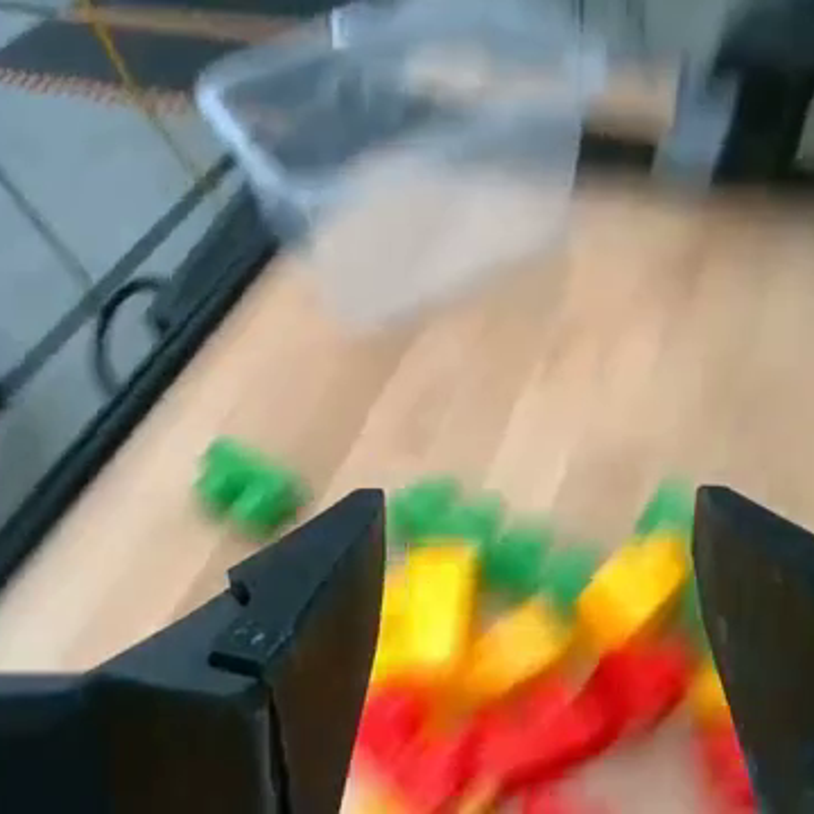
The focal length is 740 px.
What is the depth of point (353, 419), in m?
0.51
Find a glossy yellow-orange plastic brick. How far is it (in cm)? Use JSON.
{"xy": [629, 598], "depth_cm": 34.6}
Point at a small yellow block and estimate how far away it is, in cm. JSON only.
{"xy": [523, 643], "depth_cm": 36.7}
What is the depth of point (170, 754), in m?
0.04
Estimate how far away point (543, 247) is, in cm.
59.8
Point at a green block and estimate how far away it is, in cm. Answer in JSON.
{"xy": [670, 507], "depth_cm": 42.1}
